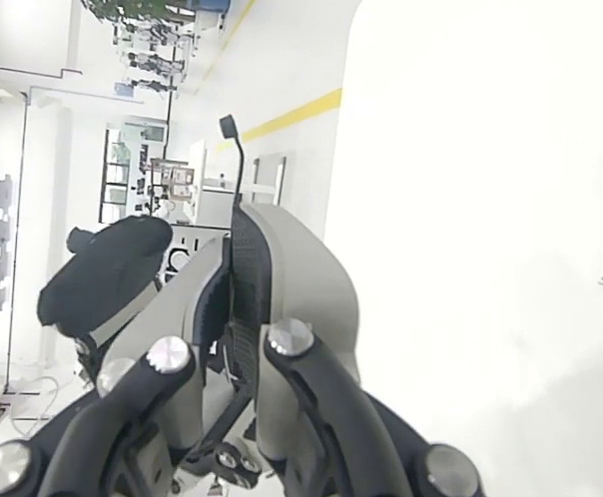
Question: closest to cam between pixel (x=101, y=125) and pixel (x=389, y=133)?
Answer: Going with pixel (x=389, y=133).

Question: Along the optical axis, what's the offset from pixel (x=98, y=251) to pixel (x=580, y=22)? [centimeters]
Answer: 20.8 cm, approximately.

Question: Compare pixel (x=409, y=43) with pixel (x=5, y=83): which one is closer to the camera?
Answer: The closer one is pixel (x=409, y=43).

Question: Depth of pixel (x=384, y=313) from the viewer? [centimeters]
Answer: Roughly 60.3 cm.

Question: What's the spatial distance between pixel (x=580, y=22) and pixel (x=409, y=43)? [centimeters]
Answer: It comes to 24.0 cm.

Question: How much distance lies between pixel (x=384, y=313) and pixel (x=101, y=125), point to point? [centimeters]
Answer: I get 705.2 cm.

